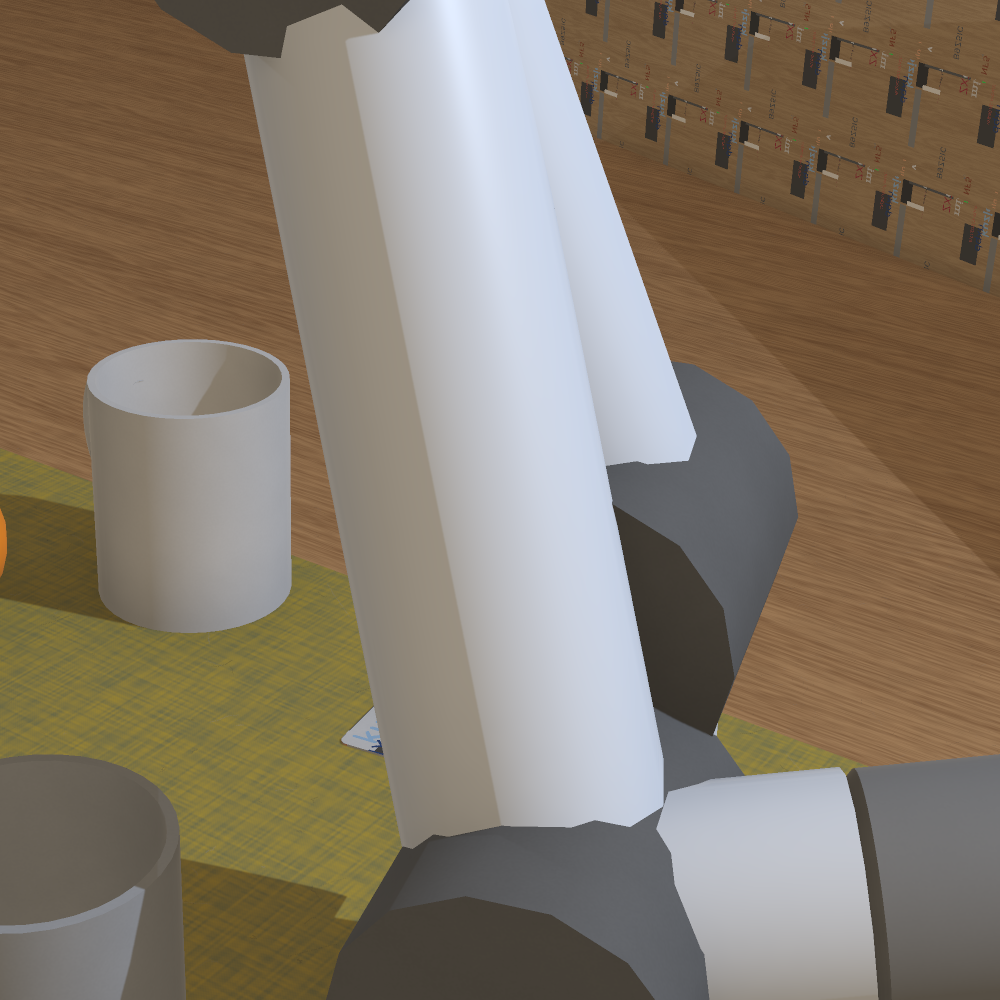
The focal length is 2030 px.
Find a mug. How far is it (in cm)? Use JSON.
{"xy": [190, 483], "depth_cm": 77.3}
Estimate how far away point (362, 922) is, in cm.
44.6
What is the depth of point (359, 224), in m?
0.45
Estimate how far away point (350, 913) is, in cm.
65.0
